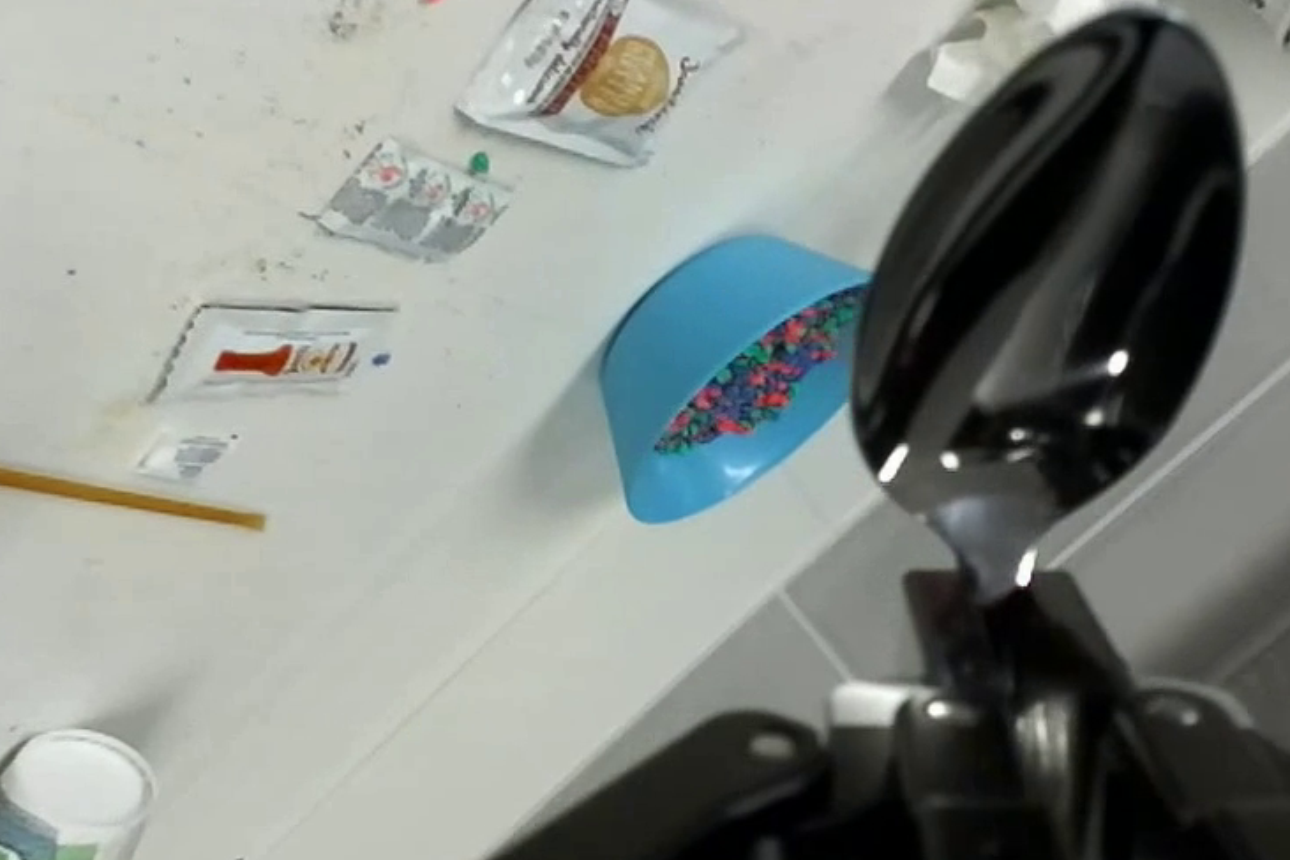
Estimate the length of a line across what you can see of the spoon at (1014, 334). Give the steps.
Physical size: about 6.0 cm
Edge pixels: (879, 483), (1230, 96)
Size in the image = sqrt((1230 - 879)^2 + (483 - 96)^2) = 522 px
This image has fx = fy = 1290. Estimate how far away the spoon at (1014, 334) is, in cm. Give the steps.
Distance from the camera = focal length * physical size / size in the image = 1290 * 6.0 / 522 = 14.8 cm
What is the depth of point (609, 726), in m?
1.062
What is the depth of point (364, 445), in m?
0.557
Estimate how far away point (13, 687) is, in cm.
52.3
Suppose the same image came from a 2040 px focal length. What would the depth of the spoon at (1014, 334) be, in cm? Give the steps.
Distance from the camera = focal length * physical size / size in the image = 2040 * 6.0 / 522 = 23.4 cm
